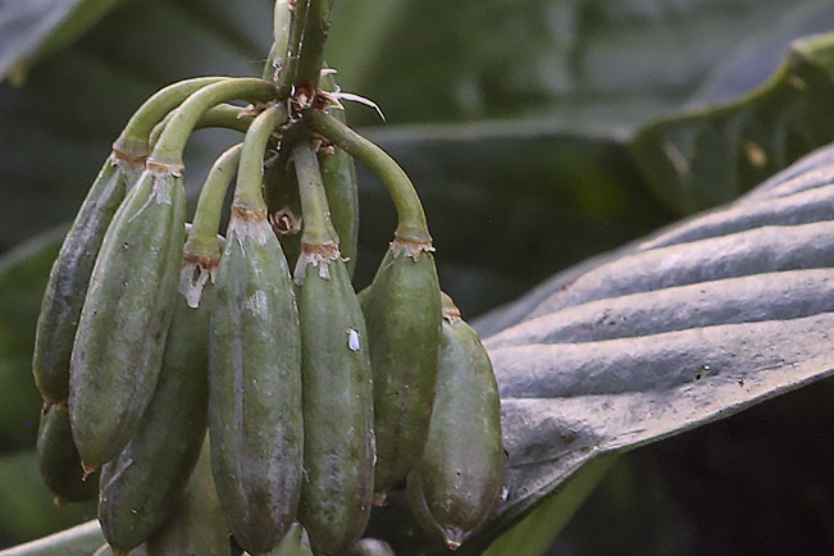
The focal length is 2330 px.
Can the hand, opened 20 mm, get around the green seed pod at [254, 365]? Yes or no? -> Yes
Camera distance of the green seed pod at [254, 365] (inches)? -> 9.0 in.
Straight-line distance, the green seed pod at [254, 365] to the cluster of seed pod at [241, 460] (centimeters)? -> About 0.9 cm.
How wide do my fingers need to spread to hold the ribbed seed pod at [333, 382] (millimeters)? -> Probably around 7 mm.
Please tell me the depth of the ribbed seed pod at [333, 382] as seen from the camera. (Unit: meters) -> Close to 0.230 m.
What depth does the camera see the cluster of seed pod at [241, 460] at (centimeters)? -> The depth is 22.8 cm.
